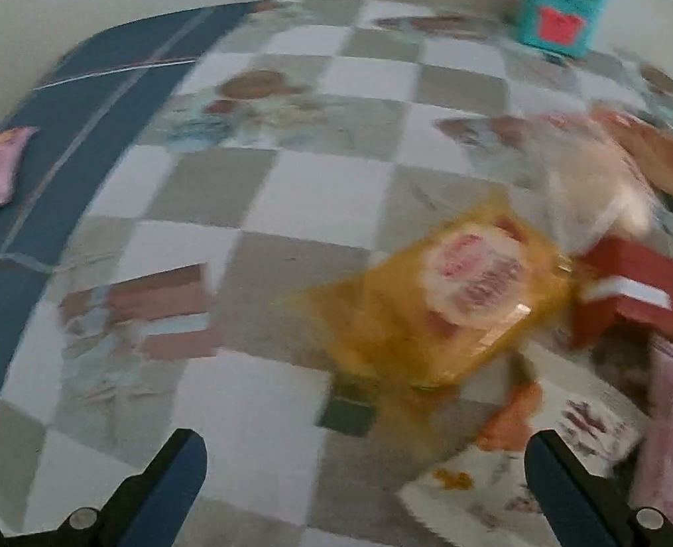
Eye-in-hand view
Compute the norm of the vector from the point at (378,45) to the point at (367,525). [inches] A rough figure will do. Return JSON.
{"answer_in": 13}

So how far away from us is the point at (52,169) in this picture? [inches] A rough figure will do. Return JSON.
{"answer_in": 10}

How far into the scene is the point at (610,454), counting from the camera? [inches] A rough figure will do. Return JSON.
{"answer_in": 4}

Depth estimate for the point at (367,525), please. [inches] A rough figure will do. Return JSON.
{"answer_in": 5}

